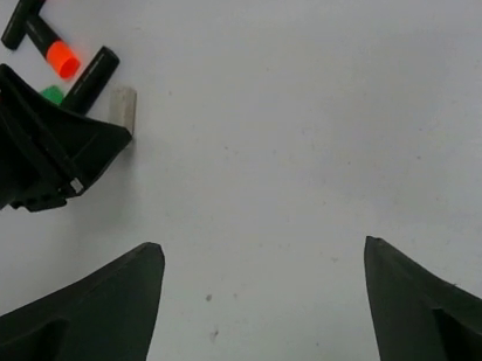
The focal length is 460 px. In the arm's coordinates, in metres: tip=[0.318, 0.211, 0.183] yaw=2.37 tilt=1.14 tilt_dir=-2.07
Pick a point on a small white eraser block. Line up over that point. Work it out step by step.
Small white eraser block: at (122, 116)
Where the gripper would land: (401, 264)
Gap right in the image ~ -0.234 m
Gap up in the image ~ 0.135 m
Image right, in the arm's axes = (cos(yaw), sin(yaw)) = (cos(2.37), sin(2.37)) = (-0.717, 0.697)
Image up, in the arm's axes = (-sin(yaw), cos(yaw)) = (-0.697, -0.717)
Move = gap right * image right + gap up * image up = -0.234 * (-0.717, 0.697) + 0.135 * (-0.697, -0.717) = (0.074, -0.260) m
Target = tip + move = (0.318, 0.211) + (0.074, -0.260) = (0.392, -0.049) m
Length of the move = sqrt(0.074**2 + (-0.260)**2) = 0.270 m
Lined up to begin with (within 0.02 m)? 0.270 >= 0.02, so no
